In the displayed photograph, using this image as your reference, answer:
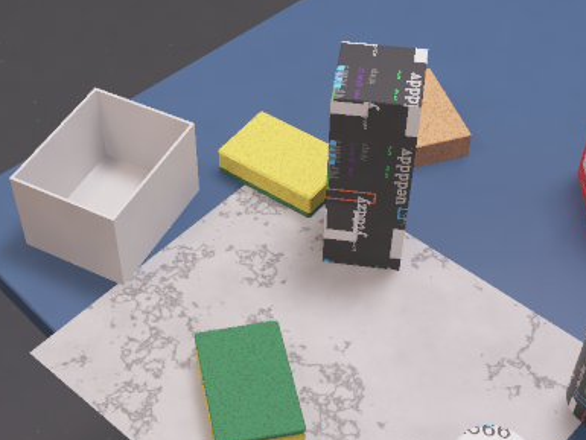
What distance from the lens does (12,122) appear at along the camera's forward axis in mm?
2303

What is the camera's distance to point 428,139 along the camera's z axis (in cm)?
109.4

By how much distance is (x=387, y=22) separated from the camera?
1269 mm

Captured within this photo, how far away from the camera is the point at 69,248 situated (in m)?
1.002

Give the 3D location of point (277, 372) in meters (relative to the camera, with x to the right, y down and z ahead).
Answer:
(-0.013, 0.126, 0.901)

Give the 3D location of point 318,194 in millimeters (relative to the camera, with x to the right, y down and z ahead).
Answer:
(25, -25, 1049)

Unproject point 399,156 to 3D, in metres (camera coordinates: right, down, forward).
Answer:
(0.088, -0.053, 0.909)

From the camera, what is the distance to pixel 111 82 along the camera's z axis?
2392mm

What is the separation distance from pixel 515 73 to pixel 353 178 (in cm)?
35.3

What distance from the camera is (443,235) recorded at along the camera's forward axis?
3.438 ft

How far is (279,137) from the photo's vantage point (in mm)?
1093

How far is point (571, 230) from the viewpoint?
1.054 m

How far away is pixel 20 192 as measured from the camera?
975mm
